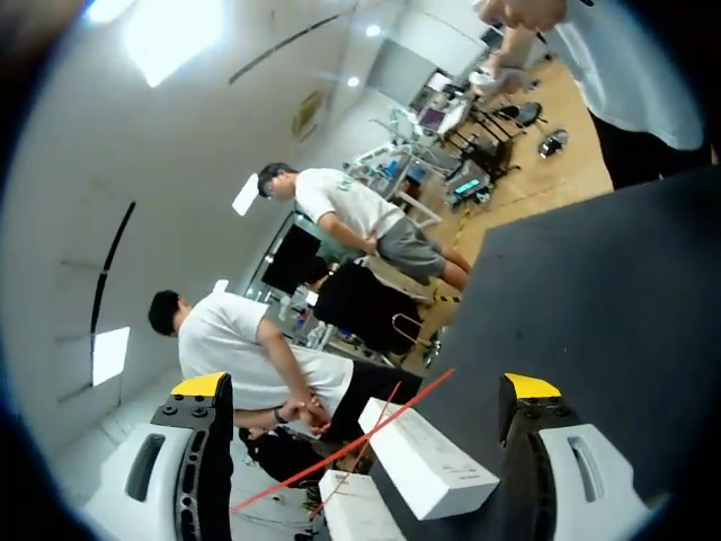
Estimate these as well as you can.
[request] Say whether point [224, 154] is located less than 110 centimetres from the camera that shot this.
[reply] no
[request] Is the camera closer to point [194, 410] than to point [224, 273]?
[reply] yes
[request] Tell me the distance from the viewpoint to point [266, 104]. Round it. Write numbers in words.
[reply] two hundred four centimetres
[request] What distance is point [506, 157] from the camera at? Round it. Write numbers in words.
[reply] two hundred centimetres
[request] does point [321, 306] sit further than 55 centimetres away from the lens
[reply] yes
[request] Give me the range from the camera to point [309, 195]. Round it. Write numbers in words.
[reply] one hundred nine centimetres
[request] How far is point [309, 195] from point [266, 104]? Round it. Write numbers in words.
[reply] two hundred five centimetres
